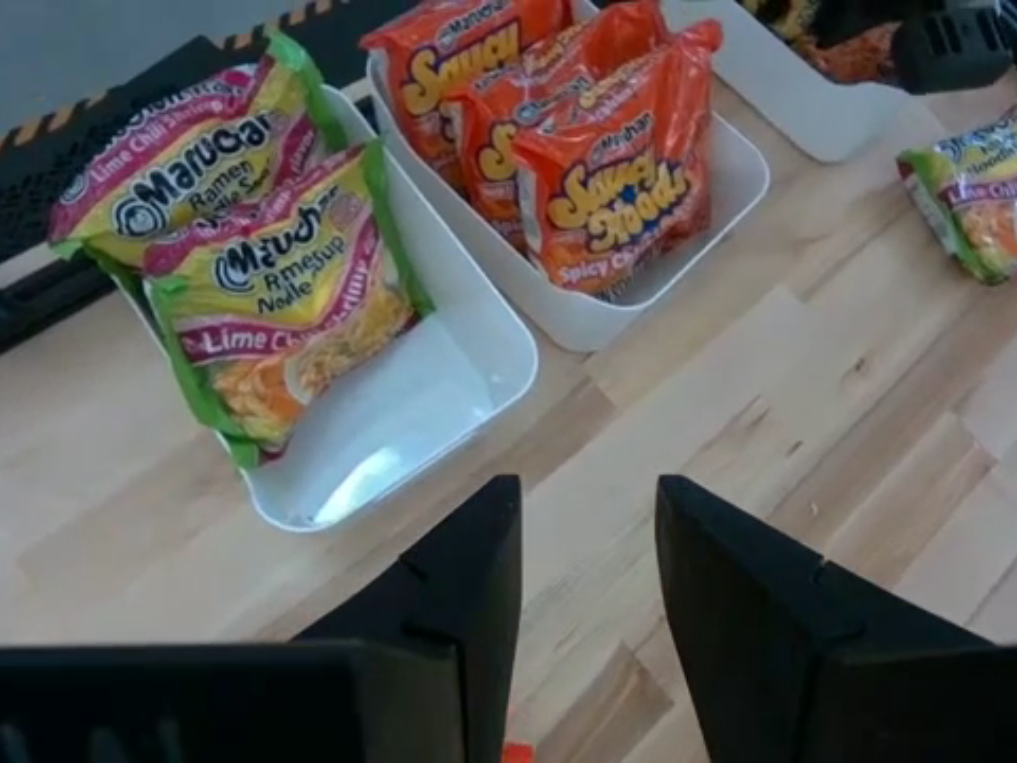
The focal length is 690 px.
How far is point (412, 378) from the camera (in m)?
0.383
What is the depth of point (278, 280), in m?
0.308
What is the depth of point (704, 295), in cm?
44.2
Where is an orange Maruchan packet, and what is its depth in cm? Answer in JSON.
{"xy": [611, 160], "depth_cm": 32.5}
